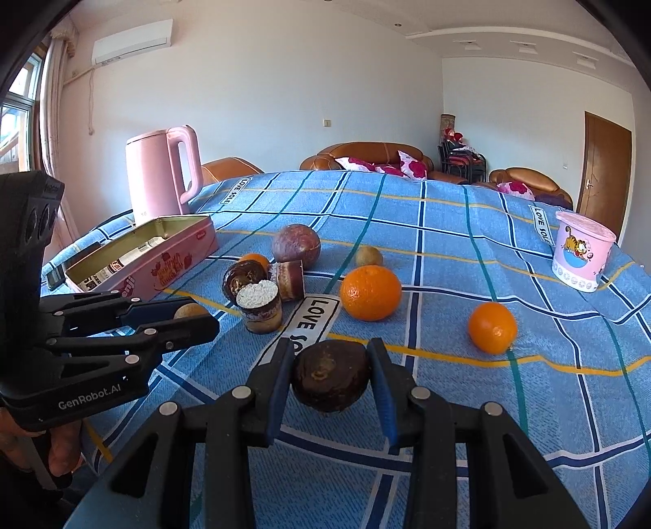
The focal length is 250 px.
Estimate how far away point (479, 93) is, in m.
2.706
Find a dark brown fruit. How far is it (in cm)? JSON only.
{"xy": [332, 377], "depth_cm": 9.7}
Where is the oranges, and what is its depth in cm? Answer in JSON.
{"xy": [370, 293], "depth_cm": 17.7}
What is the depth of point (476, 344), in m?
0.153
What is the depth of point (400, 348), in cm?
16.2
